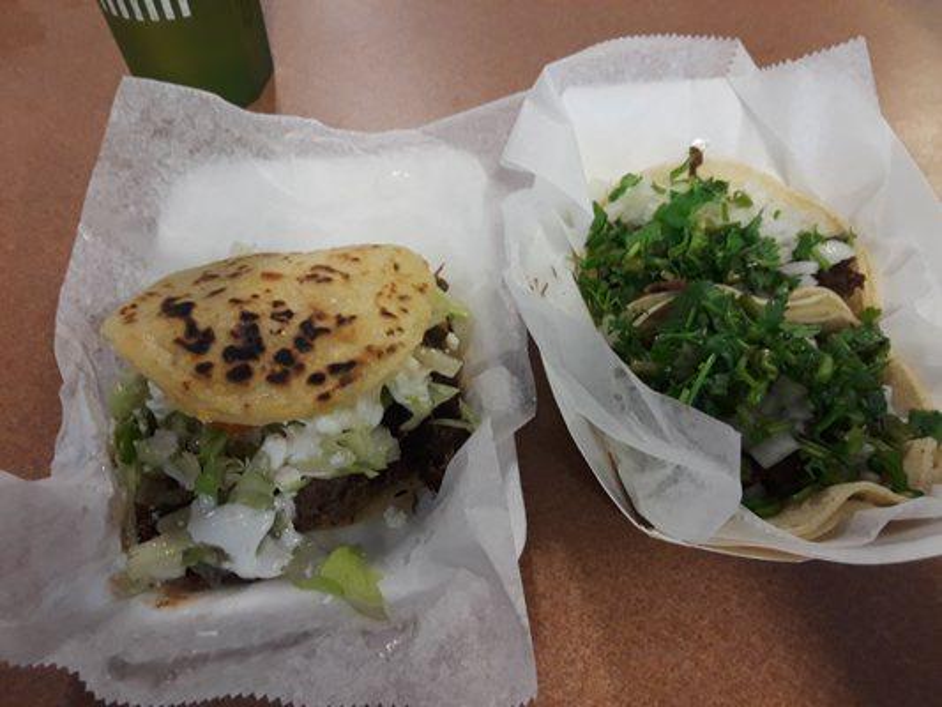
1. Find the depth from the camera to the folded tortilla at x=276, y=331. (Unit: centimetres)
30.6 cm.
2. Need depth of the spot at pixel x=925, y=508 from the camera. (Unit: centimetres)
29.0 cm.
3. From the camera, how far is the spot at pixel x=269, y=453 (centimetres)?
30.9 cm.
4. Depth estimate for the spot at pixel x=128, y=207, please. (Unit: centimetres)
35.3 cm.
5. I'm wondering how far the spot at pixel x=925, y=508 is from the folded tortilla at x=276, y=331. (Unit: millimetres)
215 mm.
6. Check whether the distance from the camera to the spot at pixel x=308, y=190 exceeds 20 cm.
Yes.
